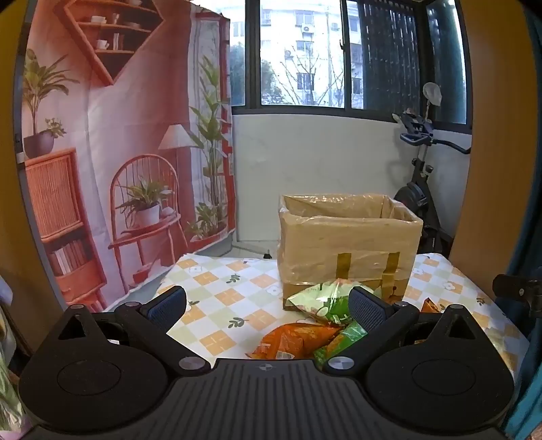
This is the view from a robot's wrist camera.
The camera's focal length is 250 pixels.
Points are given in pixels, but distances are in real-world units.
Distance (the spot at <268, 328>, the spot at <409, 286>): 39.4 centimeters.
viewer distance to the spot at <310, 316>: 51.4 centimeters.
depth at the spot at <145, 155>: 98.5 centimeters.
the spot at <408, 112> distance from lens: 159.7 centimeters.
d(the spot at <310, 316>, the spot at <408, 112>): 185.0 centimeters.
